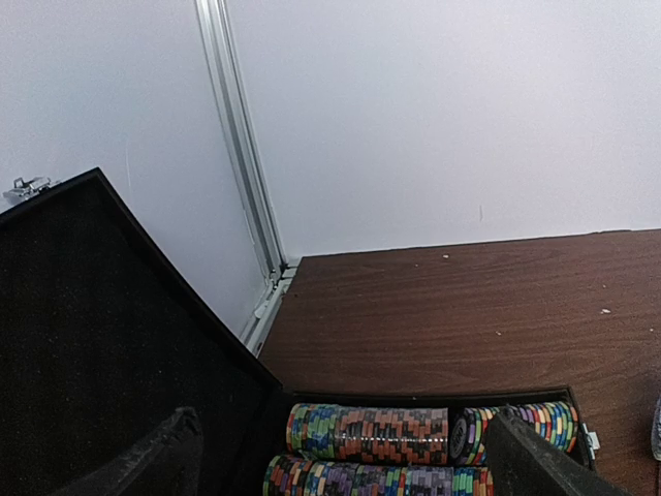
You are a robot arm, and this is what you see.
> Let me know the depth of the spot at (x=222, y=434). I need it in mm. Just the number.
198
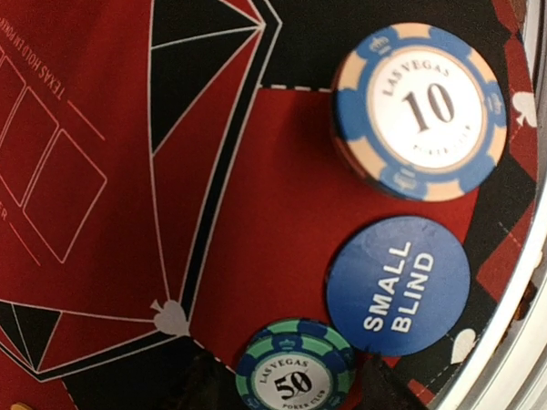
> Let me know the depth of the spot at (x=296, y=78). I need it in mm. Just the number.
92
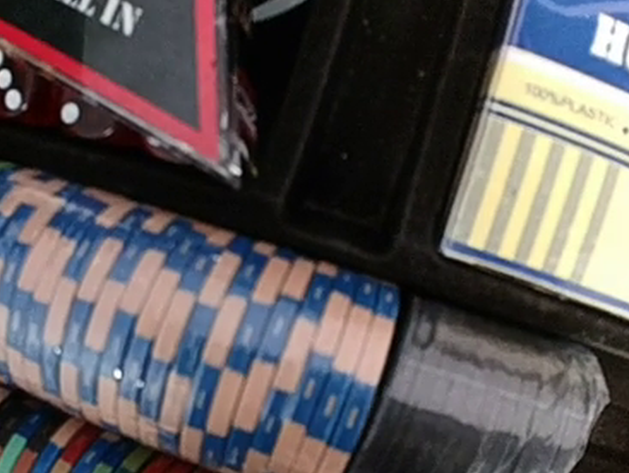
> Let me know the depth of the spot at (x=532, y=199). I need it in mm. Just the number.
87
